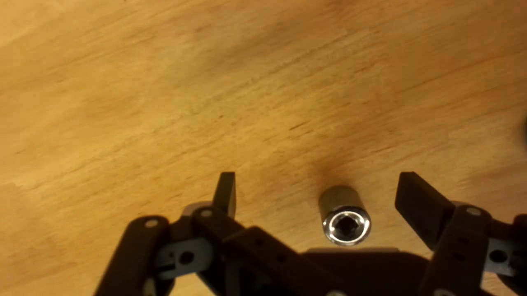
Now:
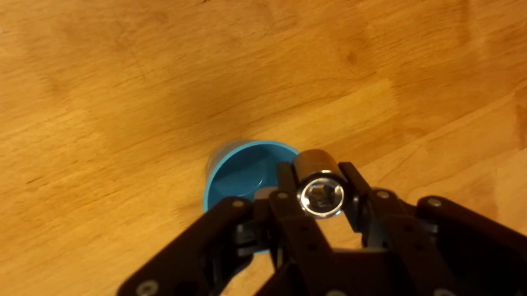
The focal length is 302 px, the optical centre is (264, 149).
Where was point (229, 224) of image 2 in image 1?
on the gripper
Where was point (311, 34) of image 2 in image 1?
out of view
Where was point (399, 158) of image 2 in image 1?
out of view
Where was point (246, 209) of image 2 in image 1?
on the gripper
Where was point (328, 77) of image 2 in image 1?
out of view
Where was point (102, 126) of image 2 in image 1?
[388, 54]
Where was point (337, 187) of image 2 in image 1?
moved
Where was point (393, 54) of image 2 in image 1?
out of view
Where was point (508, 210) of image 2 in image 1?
out of view
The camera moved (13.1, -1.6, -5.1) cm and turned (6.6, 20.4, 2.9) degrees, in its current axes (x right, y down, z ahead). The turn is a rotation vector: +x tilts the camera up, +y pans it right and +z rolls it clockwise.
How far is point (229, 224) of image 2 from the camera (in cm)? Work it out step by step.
In image 1: it moves with the camera, so can't triangulate
Depth by eye ≈ 10.6 cm
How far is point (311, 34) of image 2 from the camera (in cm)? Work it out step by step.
In image 1: out of view, so can't triangulate
Depth by eye ≈ 27.2 cm
